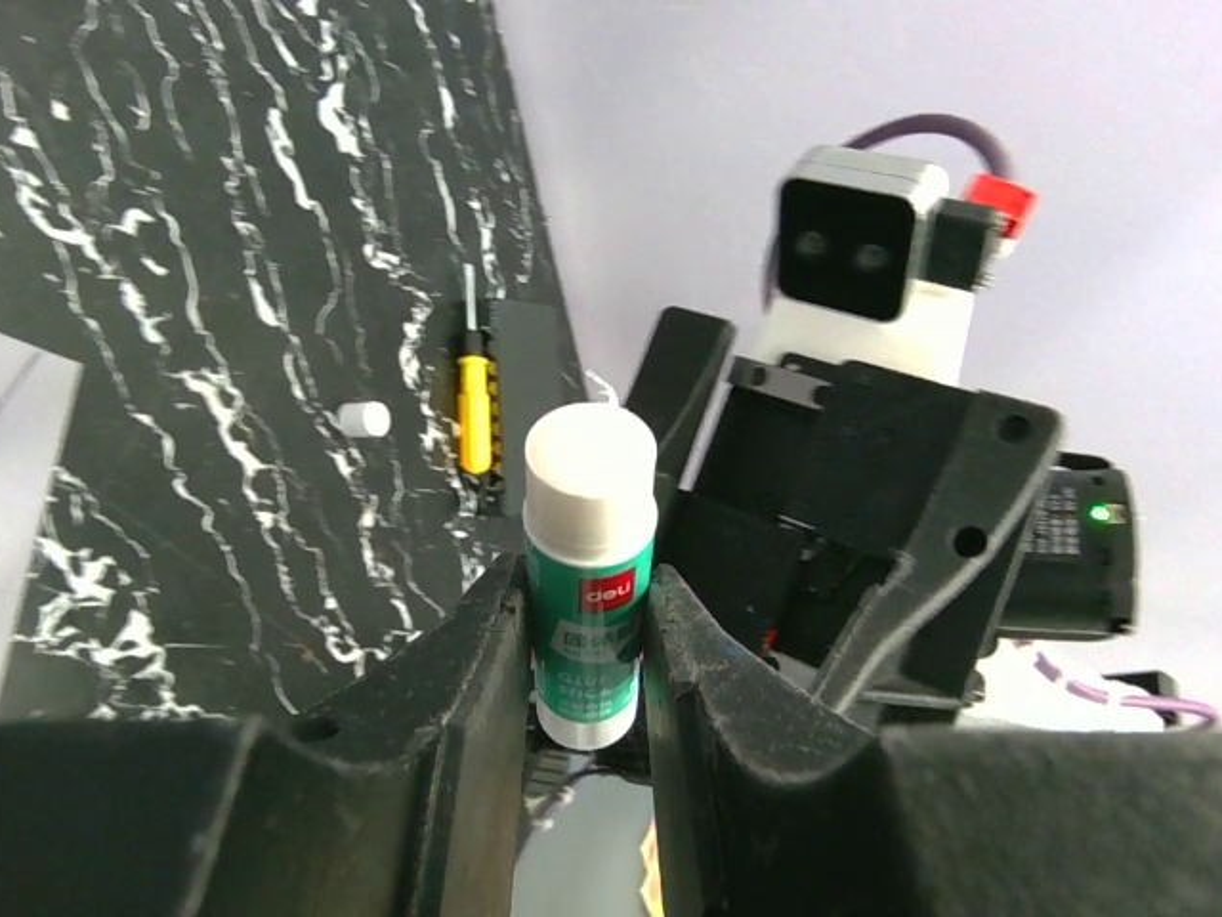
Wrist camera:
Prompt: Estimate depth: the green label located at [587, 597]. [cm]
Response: 12.2 cm

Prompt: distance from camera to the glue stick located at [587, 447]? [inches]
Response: 4.4 in

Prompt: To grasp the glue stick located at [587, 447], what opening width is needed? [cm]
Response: 1.8 cm

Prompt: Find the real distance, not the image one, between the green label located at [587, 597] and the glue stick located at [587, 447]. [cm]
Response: 2.4 cm

